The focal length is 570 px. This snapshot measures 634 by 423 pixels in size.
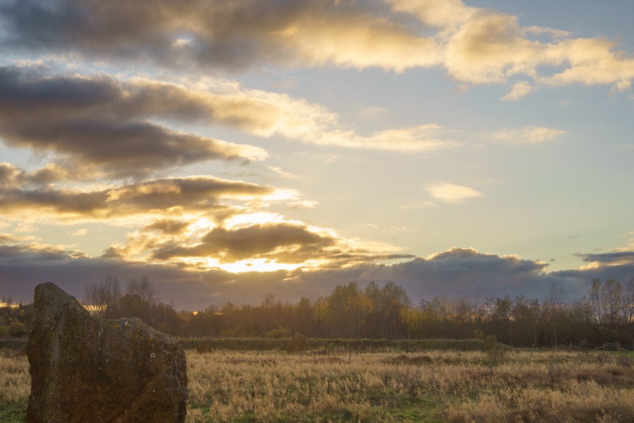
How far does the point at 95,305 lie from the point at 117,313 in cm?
320

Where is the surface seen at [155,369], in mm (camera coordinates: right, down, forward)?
(-3200, 3160, 11252)

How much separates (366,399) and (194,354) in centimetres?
3089

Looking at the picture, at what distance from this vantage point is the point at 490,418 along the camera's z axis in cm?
1601

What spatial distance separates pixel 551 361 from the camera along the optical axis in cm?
3965

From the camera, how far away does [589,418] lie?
1589 cm

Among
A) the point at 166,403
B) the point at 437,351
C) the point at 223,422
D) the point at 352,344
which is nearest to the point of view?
the point at 166,403

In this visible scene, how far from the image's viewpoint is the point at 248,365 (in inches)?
1375

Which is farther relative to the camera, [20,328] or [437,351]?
[20,328]

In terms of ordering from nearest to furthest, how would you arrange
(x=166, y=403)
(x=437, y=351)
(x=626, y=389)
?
1. (x=166, y=403)
2. (x=626, y=389)
3. (x=437, y=351)

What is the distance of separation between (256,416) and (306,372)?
11772mm

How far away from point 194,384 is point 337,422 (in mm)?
9658

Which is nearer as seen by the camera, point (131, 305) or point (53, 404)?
point (53, 404)

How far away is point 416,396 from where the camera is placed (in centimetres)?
2312

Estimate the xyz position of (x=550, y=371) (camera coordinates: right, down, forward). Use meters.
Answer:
(11.85, 8.13, 28.51)

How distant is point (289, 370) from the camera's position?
31.0 metres

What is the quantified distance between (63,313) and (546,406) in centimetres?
1460

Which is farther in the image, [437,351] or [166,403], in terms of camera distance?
[437,351]

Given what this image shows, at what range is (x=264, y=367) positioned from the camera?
33917mm

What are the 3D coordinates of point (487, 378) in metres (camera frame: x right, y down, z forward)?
(8.06, 7.95, 26.60)

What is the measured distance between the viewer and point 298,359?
131 feet

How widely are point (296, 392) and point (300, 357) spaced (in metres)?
20.2

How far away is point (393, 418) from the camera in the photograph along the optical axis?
1840 centimetres
